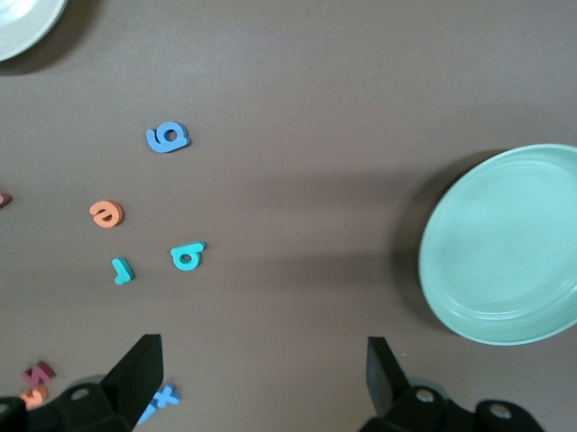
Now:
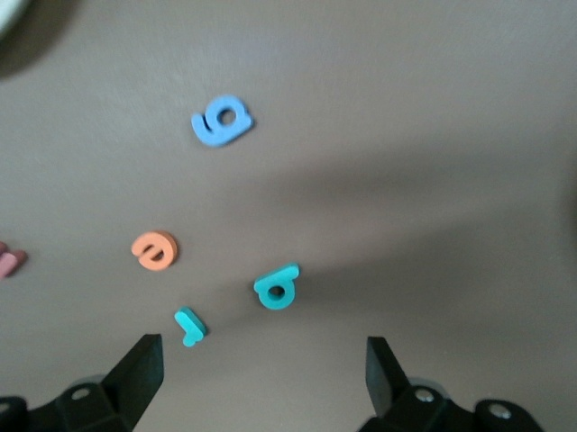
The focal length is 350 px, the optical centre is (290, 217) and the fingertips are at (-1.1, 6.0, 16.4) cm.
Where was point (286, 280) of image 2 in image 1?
[193, 252]
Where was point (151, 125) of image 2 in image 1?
[118, 129]
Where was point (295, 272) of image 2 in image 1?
[200, 247]
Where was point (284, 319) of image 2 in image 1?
[189, 277]
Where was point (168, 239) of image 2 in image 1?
[116, 208]
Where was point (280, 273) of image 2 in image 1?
[190, 246]
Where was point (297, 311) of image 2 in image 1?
[198, 274]
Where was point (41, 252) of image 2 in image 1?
[22, 198]
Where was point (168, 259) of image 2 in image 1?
[114, 221]
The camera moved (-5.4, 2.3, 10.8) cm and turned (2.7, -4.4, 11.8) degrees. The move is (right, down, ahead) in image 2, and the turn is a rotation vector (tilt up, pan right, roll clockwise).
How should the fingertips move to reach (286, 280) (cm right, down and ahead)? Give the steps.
In image 1: (193, 252)
Lens distortion: small
Corrected for the turn = (193, 252) rotated by (-2.7, 4.4, -11.8) degrees = (231, 284)
Parallax in x = 231 - 286 = -55 px
Pixels from centre = 231 - 290 = -59 px
Depth = (focal length × move right - pixels from centre × move ahead) / parallax = (350 × (-5.4) - (-59) × 10.8) / (-55) = (-1890 - (-637.2)) / (-55) = -1252.8 / (-55) = 22.8 cm
Right of the camera = (x - centre x) × depth / focal length = (286 - 290) × 22.8 / 350 = -0.3 cm
Down from the camera = (y - centre y) × depth / focal length = (280 - 217) × 22.8 / 350 = 4.1 cm
Offset = (right, down, depth) - fingertips = (-0.3, 4.1, 22.8) - (-1.1, 6.0, 16.4) = (0.8, -1.9, 6.4) cm
Between the fingers? no
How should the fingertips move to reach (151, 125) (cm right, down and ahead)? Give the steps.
In image 1: (118, 129)
Lens distortion: small
Corrected for the turn = (118, 129) rotated by (-2.7, 4.4, -11.8) degrees = (139, 182)
Parallax in y = 182 - 125 = 57 px
Pixels from centre = 182 - 217 = -35 px
Depth = (focal length × move down - pixels from centre × move ahead) / parallax = (350 × 2.3 - (-35) × 10.8) / 57 = (805 - (-378)) / 57 = 1183 / 57 = 20.8 cm
Right of the camera = (x - centre x) × depth / focal length = (151 - 290) × 20.8 / 350 = -8.3 cm
Down from the camera = (y - centre y) × depth / focal length = (125 - 217) × 20.8 / 350 = -5.5 cm
Offset = (right, down, depth) - fingertips = (-8.3, -5.5, 20.8) - (-1.1, 6.0, 16.4) = (-7.2, -11.5, 4.4) cm
Between the fingers? no
